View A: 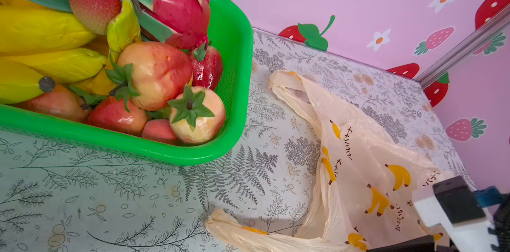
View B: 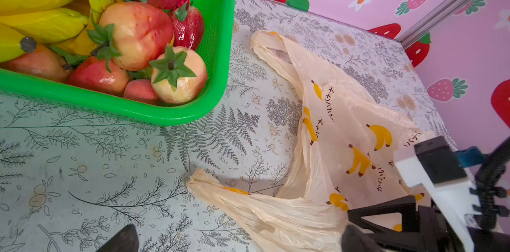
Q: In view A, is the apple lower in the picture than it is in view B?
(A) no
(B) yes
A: B
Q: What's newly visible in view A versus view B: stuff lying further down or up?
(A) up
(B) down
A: A
